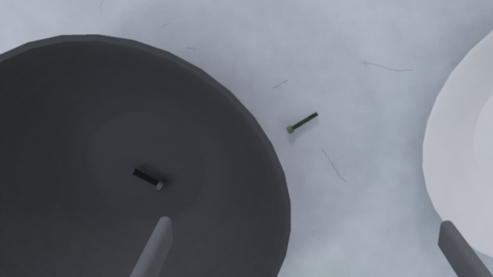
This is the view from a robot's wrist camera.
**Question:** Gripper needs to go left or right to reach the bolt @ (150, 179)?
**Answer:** left

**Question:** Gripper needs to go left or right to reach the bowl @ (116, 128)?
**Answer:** left

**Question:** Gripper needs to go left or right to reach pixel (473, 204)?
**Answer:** right

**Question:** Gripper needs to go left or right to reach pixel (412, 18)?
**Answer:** right

